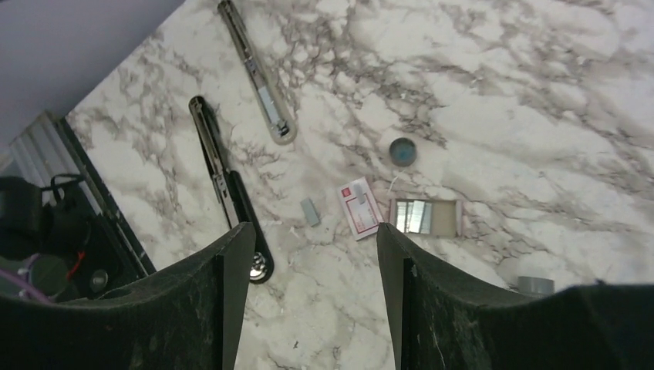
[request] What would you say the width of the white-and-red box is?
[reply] ~0.039m.
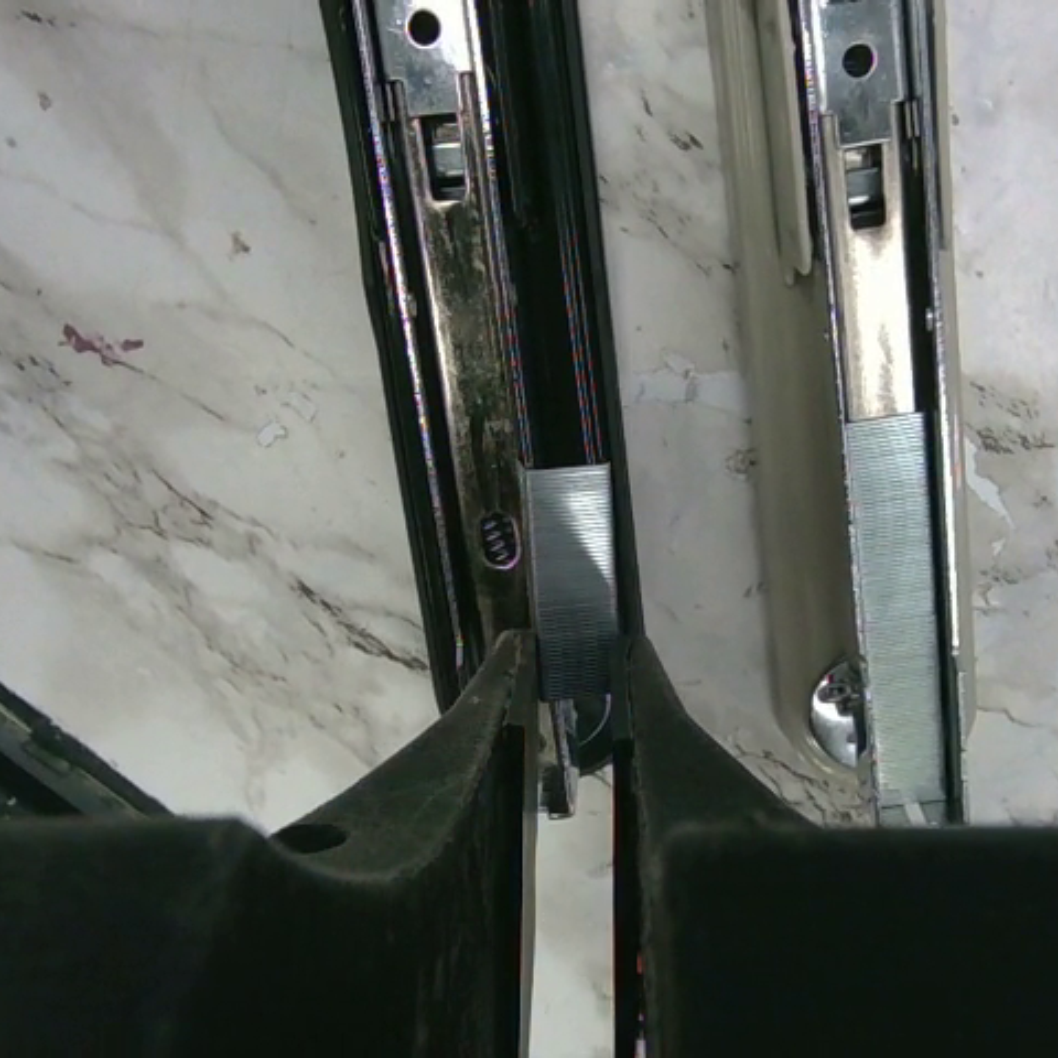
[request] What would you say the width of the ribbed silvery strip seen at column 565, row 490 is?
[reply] ~0.012m.
